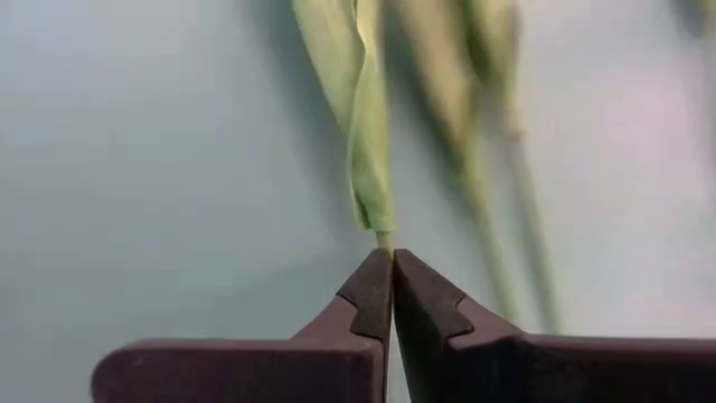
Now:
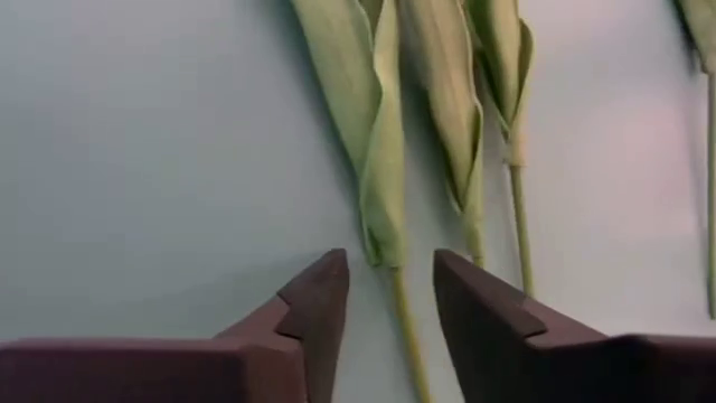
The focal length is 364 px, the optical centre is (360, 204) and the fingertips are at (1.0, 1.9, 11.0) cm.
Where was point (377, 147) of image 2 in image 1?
[361, 107]
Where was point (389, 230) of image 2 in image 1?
[376, 191]
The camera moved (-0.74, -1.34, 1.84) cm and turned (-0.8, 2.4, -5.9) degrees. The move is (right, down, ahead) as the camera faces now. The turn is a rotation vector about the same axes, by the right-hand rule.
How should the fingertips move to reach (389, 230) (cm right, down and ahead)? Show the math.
Same point in image 1: (376, 191)
Lens distortion: small
With the camera's turn undone = (376, 191) rotated by (0.8, -2.4, 5.9) degrees = (362, 187)
Parallax in y = 187 - 230 = -43 px
Pixels from centre = 187 - 204 = -17 px
Depth = (focal length * move down - pixels from centre * move ahead) / parallax = (364 * (-1.34) - (-17) * 1.84) / (-43) = (-487.76 - (-31.28)) / (-43) = -456.48 / (-43) = 10.6 cm
Right of the camera = (x - centre x) * depth / focal length = (389 - 360) * 10.6 / 364 = 0.8 cm
Down from the camera = (y - centre y) * depth / focal length = (230 - 204) * 10.6 / 364 = 0.8 cm
From the fingertips = (right, down, depth) - fingertips = (0.8, 0.8, 10.6) - (1.0, 1.9, 11.0) = (-0.2, -1.1, -0.4) cm
Between the fingers? maybe
